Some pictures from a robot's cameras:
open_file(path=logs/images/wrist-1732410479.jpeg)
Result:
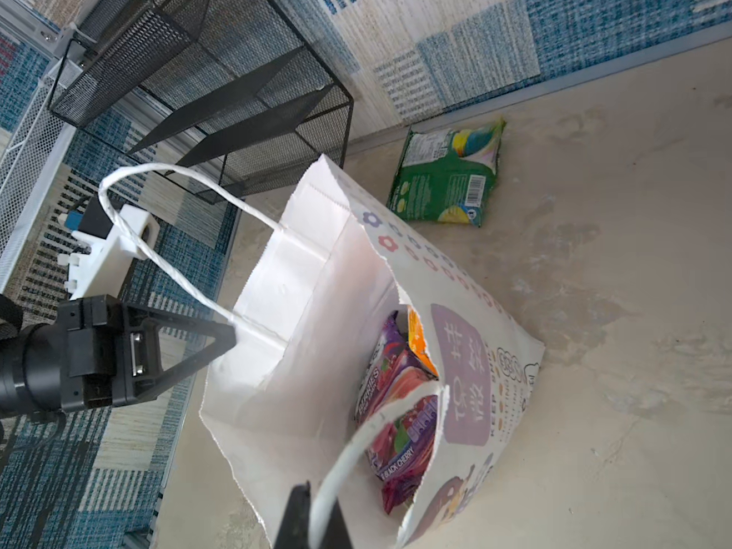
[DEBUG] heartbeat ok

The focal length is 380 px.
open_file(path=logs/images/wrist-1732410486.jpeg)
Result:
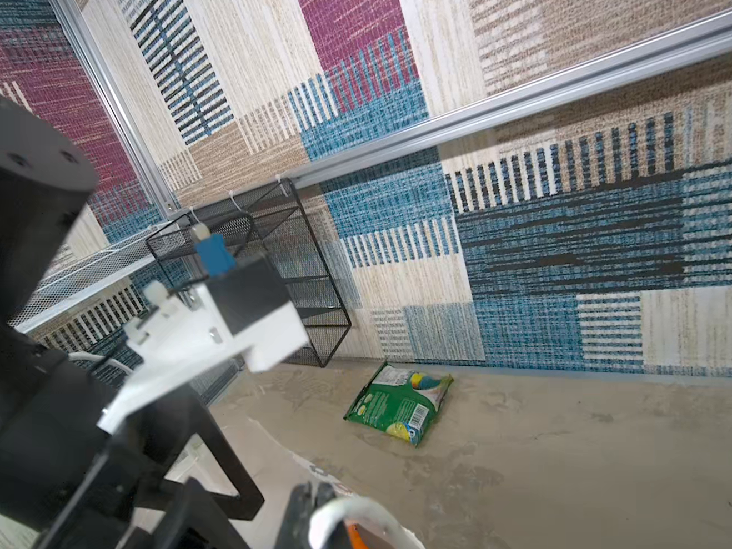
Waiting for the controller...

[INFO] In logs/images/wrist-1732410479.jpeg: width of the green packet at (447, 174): 135 mm.
